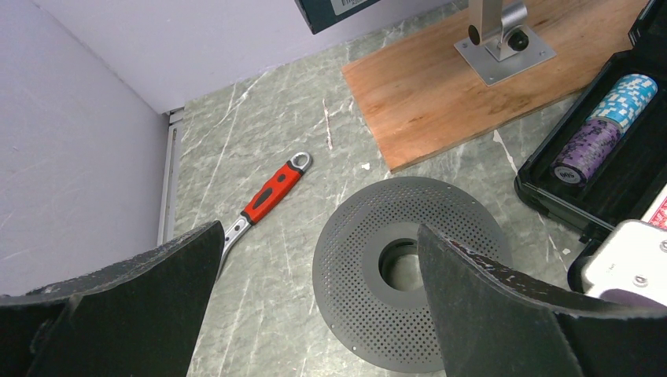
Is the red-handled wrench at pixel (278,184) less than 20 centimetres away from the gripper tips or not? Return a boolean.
False

